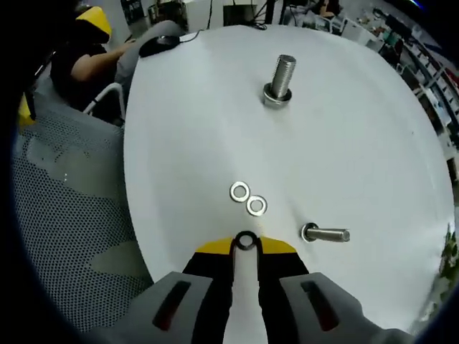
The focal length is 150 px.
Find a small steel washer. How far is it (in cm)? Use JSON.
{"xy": [255, 213], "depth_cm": 13.5}
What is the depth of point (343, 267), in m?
0.115
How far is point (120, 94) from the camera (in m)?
0.396
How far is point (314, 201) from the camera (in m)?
0.140
